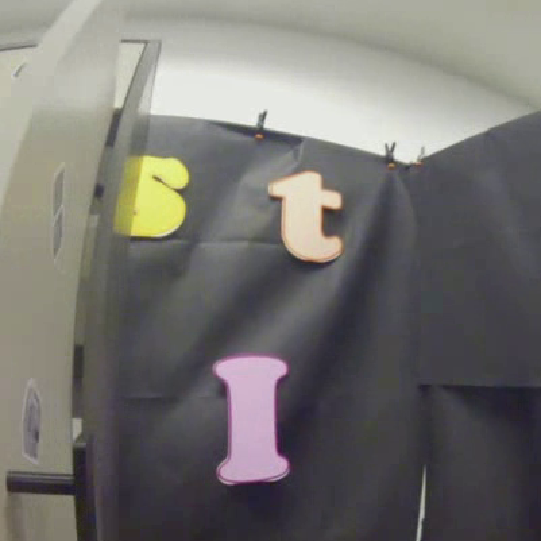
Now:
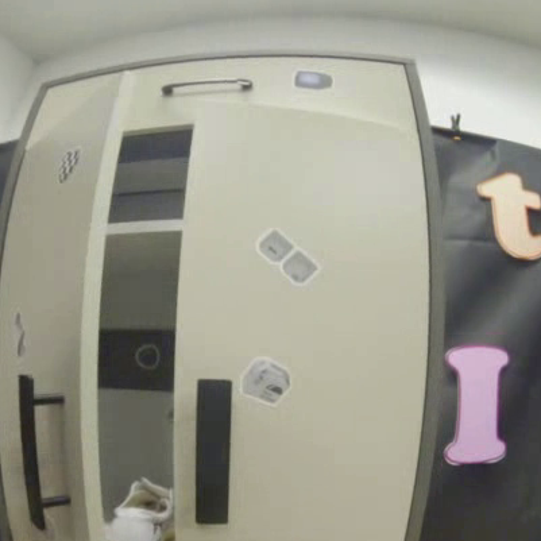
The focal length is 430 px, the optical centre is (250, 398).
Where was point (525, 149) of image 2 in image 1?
[334, 147]
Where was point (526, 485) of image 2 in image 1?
[324, 502]
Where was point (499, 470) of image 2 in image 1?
[283, 488]
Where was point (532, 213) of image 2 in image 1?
[328, 213]
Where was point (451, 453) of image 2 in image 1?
[224, 472]
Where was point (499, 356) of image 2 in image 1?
[276, 366]
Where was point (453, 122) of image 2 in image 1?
[259, 119]
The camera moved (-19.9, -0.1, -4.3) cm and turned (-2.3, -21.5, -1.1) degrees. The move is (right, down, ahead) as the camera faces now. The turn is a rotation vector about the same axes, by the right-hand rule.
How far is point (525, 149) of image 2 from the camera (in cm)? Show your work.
Same point in image 1: (334, 147)
Lens distortion: too large to triangulate
Depth by eye ≈ 85.3 cm
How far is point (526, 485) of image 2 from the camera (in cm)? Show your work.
Same point in image 1: (324, 502)
Lens distortion: too large to triangulate
Depth by eye ≈ 95.7 cm
